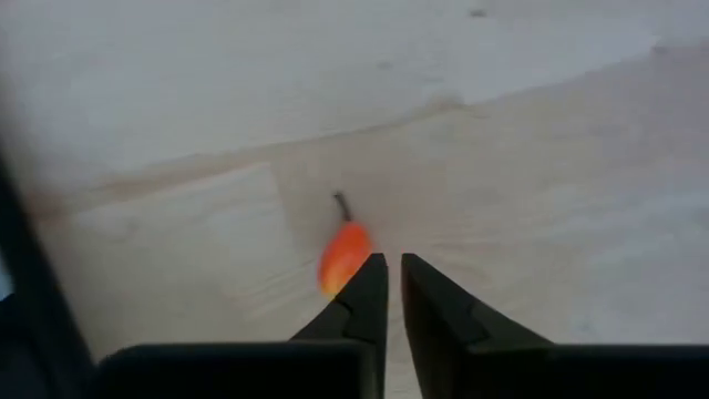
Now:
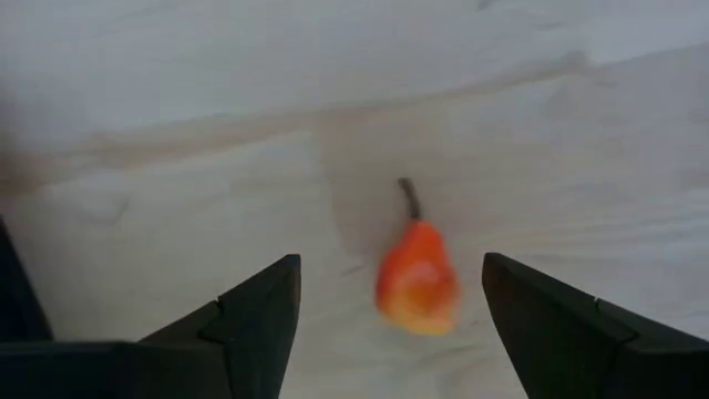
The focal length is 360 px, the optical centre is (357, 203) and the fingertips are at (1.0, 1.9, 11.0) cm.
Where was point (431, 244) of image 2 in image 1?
[358, 239]
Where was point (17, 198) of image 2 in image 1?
[51, 224]
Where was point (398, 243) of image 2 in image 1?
[335, 240]
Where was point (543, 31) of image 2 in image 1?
[428, 83]
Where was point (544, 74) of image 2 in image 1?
[432, 113]
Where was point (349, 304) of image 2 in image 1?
[303, 290]
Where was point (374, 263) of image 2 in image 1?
[319, 256]
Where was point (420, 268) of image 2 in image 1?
[348, 255]
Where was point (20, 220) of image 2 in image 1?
[54, 240]
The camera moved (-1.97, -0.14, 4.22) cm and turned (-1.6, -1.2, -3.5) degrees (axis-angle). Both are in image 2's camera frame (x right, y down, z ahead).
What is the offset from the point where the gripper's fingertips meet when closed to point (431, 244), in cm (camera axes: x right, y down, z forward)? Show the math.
Same point in image 1: (358, 239)
Lens distortion: small
With the camera's turn undone = (358, 239) rotated by (1.6, 1.2, 3.5) degrees = (364, 229)
Shift in x = 364 - 431 = -67 px
Pixels from centre = 364 - 357 = 7 px
Depth = (focal length * move right - pixels from centre * move ahead) / shift = (360 * (-1.97) - 7 * 4.22) / (-67) = (-709.2 - 29.54) / (-67) = -738.74 / (-67) = 11.0 cm
Right of the camera = (x - centre x) * depth / focal length = (431 - 357) * 11.0 / 360 = 2.3 cm
Down from the camera = (y - centre y) * depth / focal length = (244 - 203) * 11.0 / 360 = 1.3 cm
Offset = (right, down, depth) - fingertips = (2.3, 1.3, 11.0) - (1.0, 1.9, 11.0) = (1.3, -0.6, 0.0) cm
Is that point where the fingertips would close? yes
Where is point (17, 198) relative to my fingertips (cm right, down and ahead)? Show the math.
Same point in image 1: (51, 224)
Lens distortion: small
With the camera's turn undone = (51, 224) rotated by (1.6, 1.2, 3.5) degrees = (64, 196)
Shift in x = 64 - 17 = 47 px
Pixels from centre = 64 - 357 = -293 px
Depth = (focal length * move right - pixels from centre * move ahead) / shift = (360 * (-1.97) - (-293) * 4.22) / 47 = (-709.2 - (-1236.46)) / 47 = 527.26 / 47 = 11.2 cm
Right of the camera = (x - centre x) * depth / focal length = (17 - 357) * 11.2 / 360 = -10.6 cm
Down from the camera = (y - centre y) * depth / focal length = (198 - 203) * 11.2 / 360 = -0.2 cm
Offset = (right, down, depth) - fingertips = (-10.6, -0.2, 11.2) - (1.0, 1.9, 11.0) = (-11.6, -2.1, 0.2) cm
Is that point where the fingertips would close? no
